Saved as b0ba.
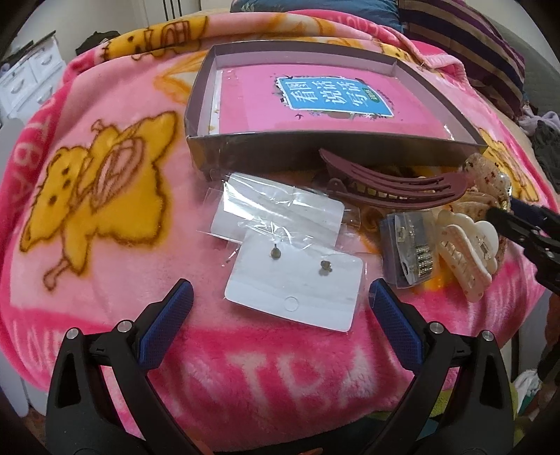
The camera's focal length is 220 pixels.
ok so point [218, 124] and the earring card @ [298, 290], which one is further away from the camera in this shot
point [218, 124]
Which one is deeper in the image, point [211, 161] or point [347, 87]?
point [347, 87]
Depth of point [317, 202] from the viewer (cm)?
12.2 centimetres
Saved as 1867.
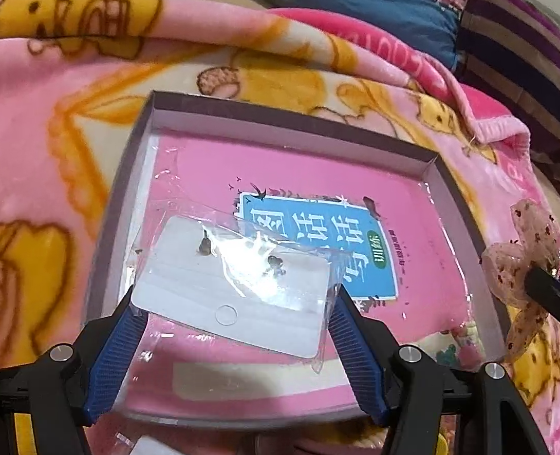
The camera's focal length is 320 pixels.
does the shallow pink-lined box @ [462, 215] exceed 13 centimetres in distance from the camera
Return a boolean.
true
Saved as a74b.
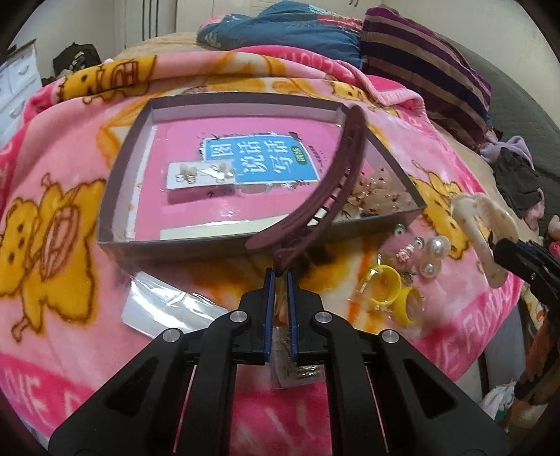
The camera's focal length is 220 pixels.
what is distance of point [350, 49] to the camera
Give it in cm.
47.2 centimetres
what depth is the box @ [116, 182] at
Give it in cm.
14.6 centimetres
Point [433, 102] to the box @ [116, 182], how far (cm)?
82.8 centimetres
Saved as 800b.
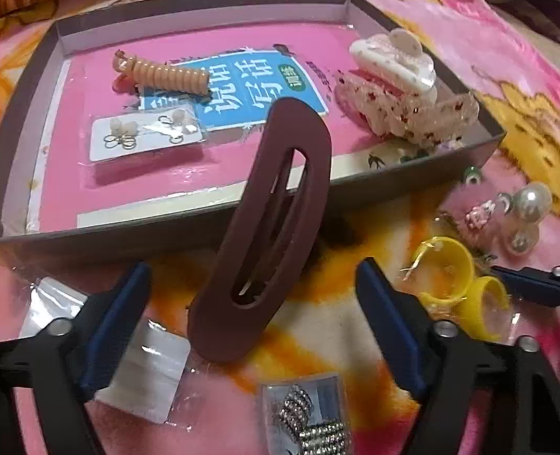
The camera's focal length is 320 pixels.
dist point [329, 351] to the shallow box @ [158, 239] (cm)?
8.9 centimetres
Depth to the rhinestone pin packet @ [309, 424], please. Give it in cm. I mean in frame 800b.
10.5 centimetres
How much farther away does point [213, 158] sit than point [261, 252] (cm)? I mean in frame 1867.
14.6 centimetres
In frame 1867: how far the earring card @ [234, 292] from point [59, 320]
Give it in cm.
12.9 centimetres
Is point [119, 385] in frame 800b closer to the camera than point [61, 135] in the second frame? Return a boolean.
true
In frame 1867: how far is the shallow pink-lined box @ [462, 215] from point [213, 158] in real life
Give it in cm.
25.0 centimetres
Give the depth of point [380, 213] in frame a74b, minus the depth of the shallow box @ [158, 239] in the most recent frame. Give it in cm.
6.3 centimetres
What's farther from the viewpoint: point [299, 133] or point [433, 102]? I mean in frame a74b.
point [433, 102]
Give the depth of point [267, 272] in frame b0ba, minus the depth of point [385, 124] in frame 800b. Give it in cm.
-8.2 centimetres
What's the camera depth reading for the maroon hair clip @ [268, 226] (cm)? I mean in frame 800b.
11.2 centimetres
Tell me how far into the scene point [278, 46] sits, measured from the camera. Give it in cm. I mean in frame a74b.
39.9 centimetres
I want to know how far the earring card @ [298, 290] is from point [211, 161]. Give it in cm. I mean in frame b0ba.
9.3 centimetres
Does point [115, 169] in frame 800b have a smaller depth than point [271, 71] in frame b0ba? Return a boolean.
true
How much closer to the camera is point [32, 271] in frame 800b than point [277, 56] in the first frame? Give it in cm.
12.6 centimetres
